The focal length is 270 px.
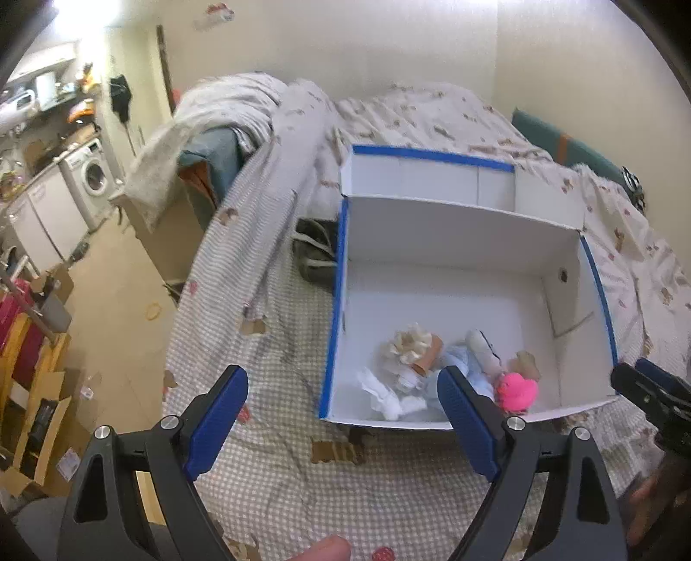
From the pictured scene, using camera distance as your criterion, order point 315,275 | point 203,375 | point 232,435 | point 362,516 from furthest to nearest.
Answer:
point 315,275, point 203,375, point 232,435, point 362,516

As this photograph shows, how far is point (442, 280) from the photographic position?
0.36 m

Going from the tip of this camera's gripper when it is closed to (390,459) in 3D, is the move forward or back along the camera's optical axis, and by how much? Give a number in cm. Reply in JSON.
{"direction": "forward", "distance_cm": 11.0}

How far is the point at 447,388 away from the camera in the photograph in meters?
0.10

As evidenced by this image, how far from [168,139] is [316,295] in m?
0.60

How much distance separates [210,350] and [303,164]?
0.49 m

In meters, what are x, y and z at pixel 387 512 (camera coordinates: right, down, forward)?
(0.043, 0.213, 0.191)

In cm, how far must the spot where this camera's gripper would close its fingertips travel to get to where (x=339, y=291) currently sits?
10.6

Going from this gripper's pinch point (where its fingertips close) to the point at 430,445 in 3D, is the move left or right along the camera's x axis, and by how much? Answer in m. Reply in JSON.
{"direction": "right", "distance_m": 0.097}

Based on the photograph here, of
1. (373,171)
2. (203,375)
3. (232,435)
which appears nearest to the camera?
(232,435)

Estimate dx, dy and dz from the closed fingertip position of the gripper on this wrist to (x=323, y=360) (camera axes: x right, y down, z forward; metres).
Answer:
(-0.024, 0.049, 0.199)

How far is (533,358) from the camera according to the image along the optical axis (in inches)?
11.18

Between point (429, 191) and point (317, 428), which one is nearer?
point (317, 428)

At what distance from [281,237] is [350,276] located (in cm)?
16.8

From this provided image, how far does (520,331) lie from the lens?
1.043 ft

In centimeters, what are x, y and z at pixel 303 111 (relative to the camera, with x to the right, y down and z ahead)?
(-13.6, -63.8, 76.6)

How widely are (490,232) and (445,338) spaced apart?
148 mm

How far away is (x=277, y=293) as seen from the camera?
1.290ft

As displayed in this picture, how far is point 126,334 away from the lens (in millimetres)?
968

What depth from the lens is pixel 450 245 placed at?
1.070 feet

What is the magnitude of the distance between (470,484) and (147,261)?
5.716 feet

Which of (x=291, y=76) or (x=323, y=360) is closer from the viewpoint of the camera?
(x=323, y=360)

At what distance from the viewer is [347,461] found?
0.24 meters

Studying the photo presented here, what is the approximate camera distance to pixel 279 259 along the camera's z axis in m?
0.43

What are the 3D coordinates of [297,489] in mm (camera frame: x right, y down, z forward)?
(-47, 203, 219)

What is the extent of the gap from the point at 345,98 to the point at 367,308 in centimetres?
150.5

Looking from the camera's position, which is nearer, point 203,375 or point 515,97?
point 203,375
